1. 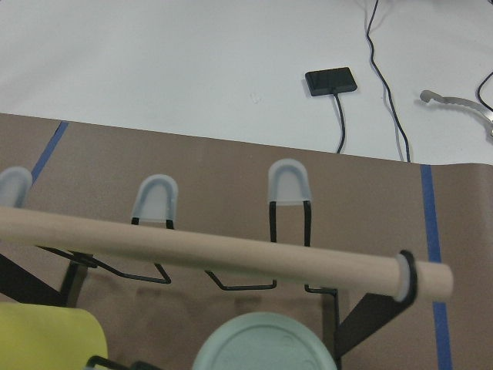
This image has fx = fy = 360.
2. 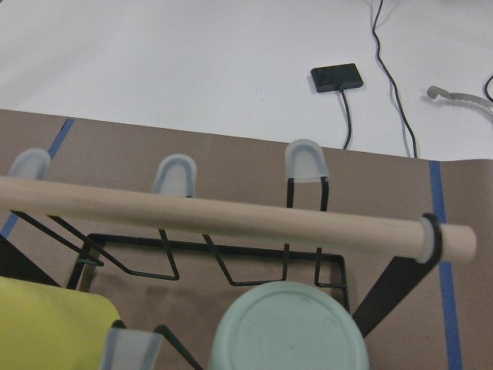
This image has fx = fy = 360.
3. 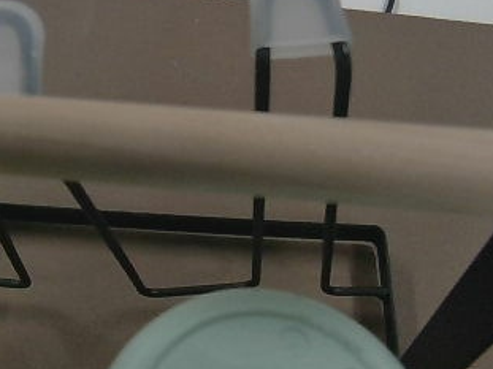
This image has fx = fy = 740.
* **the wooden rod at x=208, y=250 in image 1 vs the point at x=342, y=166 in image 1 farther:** the point at x=342, y=166 in image 1
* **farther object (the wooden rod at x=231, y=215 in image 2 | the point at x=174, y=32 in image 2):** the point at x=174, y=32 in image 2
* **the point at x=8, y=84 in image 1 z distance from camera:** 24.0 inches
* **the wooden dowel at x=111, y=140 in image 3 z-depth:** 4.6 inches
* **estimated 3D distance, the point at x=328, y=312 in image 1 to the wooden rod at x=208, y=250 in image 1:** 7.5 inches
